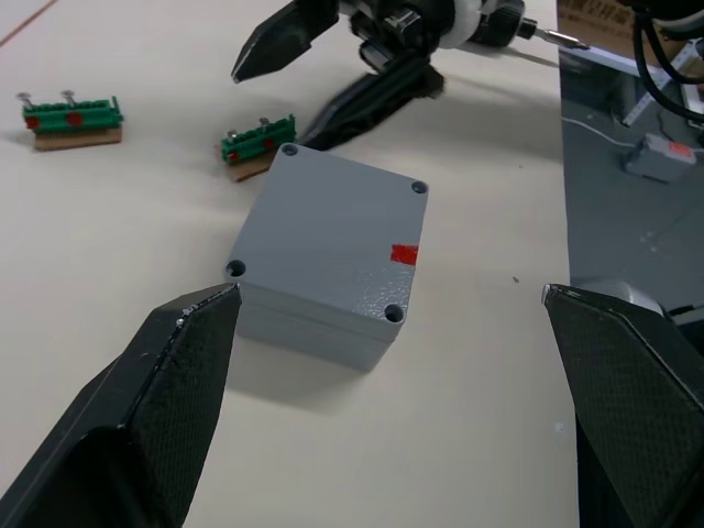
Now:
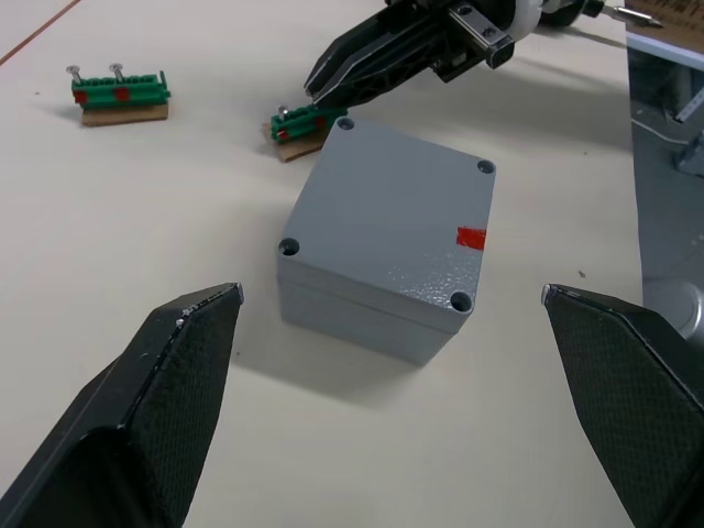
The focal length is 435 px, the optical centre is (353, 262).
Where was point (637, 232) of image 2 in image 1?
[566, 239]
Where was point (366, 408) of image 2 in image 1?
[316, 413]
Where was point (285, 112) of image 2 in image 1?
[234, 136]
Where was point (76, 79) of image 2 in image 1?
[27, 105]
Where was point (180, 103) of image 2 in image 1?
[134, 127]
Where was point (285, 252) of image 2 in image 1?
[232, 273]
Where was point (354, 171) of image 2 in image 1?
[296, 195]
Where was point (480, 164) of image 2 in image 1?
[414, 185]
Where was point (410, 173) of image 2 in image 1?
[348, 195]
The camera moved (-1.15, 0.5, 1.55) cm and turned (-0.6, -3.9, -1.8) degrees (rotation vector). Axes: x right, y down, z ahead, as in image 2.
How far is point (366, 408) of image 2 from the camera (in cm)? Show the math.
Same point in image 1: (316, 413)
Lens distortion: small
Corrected for the turn = (316, 413) rotated by (0.6, 3.9, 1.8) degrees = (341, 407)
Parallax in x = 341 − 366 = -25 px
Pixels from centre = 341 − 353 = -12 px
Depth = (focal length × move right − pixels from centre × move ahead) ÷ parallax = (435 × (-1.15) − (-12) × 1.55) ÷ (-25) = (-500.25 − (-18.6)) ÷ (-25) = -481.65 ÷ (-25) = 19.3 cm
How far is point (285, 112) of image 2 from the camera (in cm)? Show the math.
Same point in image 1: (234, 136)
Lens distortion: small
Corrected for the turn = (234, 136) rotated by (0.6, 3.9, 1.8) degrees = (269, 130)
Parallax in y = 130 − 112 = 18 px
Pixels from centre = 130 − 262 = -132 px
Depth = (focal length × move down − pixels from centre × move ahead) ÷ parallax = (435 × 0.5 − (-132) × 1.55) ÷ 18 = (217.5 − (-204.6)) ÷ 18 = 422.1 ÷ 18 = 23.5 cm
